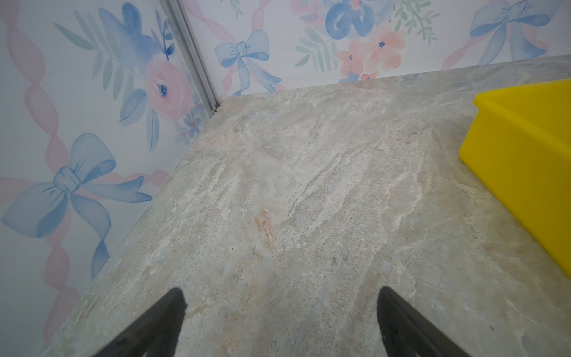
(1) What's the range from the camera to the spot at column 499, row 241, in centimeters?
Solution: 19.1 cm
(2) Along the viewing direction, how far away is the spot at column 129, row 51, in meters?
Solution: 0.364 m
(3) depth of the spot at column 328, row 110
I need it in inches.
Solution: 16.5 in
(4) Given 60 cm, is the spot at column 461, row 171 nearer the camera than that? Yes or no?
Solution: Yes
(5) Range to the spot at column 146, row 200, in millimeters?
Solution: 393 mm
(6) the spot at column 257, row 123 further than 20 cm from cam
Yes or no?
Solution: Yes
